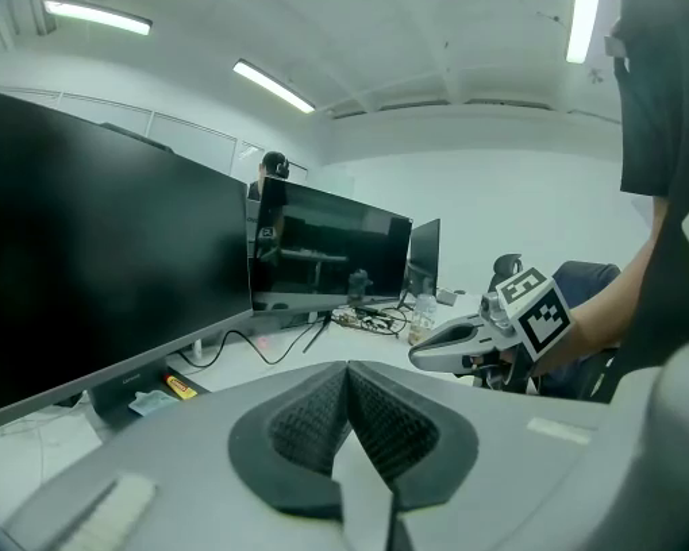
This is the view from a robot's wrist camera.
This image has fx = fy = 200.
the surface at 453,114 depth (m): 2.38
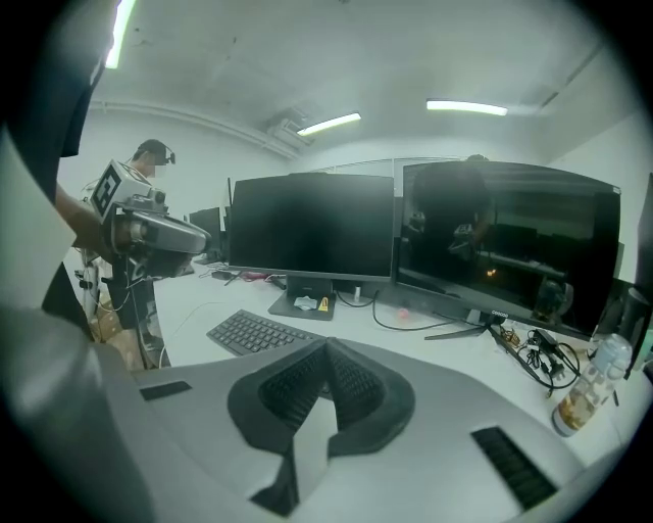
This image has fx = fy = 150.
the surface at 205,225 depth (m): 1.04
